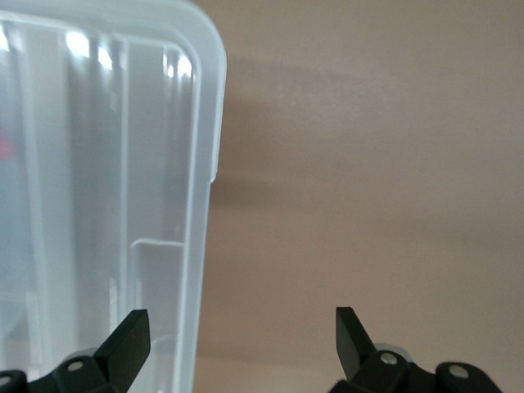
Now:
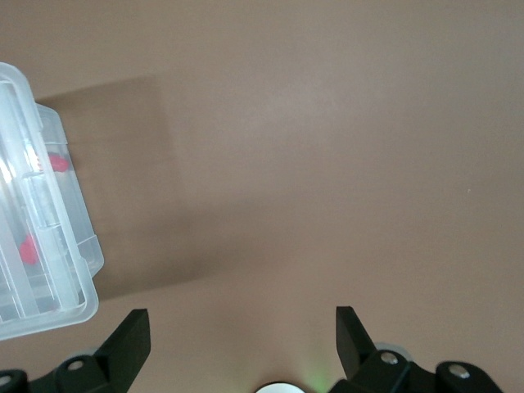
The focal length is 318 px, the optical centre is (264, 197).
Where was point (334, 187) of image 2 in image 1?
[388, 307]
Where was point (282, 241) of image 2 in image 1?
[293, 347]
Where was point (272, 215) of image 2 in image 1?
[293, 314]
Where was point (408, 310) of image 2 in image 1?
out of view
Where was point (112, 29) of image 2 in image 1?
out of view
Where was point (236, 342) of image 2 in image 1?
out of view
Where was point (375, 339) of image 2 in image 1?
on the gripper
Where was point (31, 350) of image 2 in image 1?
out of view
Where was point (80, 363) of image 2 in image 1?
on the gripper
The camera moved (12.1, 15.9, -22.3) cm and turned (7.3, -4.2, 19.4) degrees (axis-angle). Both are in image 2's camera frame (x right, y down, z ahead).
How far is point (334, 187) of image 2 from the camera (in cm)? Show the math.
Same point in image 1: (388, 307)
Lens distortion: small
Without the rotation = (388, 307) rotated by (-7.3, 4.2, -19.4) degrees = (461, 302)
Parallax in x = 461 - 334 = 127 px
Pixels from centre = 461 - 264 = 197 px
Depth = (focal length * move right - pixels from centre * move ahead) / parallax = (318 * 12.1 - 197 * (-22.3)) / 127 = (3847.8 - (-4393.1)) / 127 = 8240.9 / 127 = 64.9 cm
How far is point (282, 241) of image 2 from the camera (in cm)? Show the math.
Same point in image 1: (293, 347)
Lens distortion: small
Without the rotation = (293, 347) rotated by (-7.3, 4.2, -19.4) degrees = (379, 378)
Parallax in y = 378 - 241 = 137 px
Pixels from centre = 378 - 197 = 181 px
Depth = (focal length * move down - pixels from centre * move ahead) / parallax = (318 * 15.9 - 181 * (-22.3)) / 137 = (5056.2 - (-4036.3)) / 137 = 9092.5 / 137 = 66.4 cm
